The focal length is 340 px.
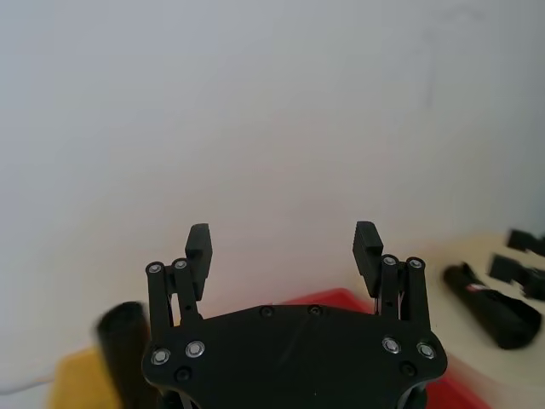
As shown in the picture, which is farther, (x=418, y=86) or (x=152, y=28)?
(x=418, y=86)

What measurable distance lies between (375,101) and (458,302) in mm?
392

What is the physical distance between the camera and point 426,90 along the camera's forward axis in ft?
1.64

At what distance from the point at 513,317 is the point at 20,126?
0.68m

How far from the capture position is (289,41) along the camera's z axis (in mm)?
406

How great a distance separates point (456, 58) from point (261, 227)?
0.40 metres

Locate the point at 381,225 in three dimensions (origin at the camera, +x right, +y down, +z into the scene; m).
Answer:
(0.183, 0.033, 0.561)

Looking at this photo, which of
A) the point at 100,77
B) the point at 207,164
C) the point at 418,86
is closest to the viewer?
the point at 100,77

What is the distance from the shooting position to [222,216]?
1.442 ft

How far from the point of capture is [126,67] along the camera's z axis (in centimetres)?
34.8

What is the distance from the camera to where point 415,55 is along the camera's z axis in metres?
0.48

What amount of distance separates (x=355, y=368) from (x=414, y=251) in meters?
0.56

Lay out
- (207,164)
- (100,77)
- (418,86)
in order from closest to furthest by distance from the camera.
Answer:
(100,77) → (207,164) → (418,86)

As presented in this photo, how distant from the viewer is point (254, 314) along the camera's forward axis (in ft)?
0.38

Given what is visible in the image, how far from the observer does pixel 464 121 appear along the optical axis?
1.810 ft

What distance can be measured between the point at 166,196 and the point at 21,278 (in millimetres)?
172

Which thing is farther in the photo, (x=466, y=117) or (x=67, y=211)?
(x=466, y=117)

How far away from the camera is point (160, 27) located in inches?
13.71

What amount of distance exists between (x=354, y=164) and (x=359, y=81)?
4.71 inches

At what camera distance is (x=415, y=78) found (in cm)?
48.7

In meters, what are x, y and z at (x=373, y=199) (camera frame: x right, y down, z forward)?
(0.165, -0.010, 0.545)

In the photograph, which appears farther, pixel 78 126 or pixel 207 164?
pixel 207 164

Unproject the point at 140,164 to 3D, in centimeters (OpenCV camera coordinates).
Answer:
(-14.9, -4.7, 38.2)
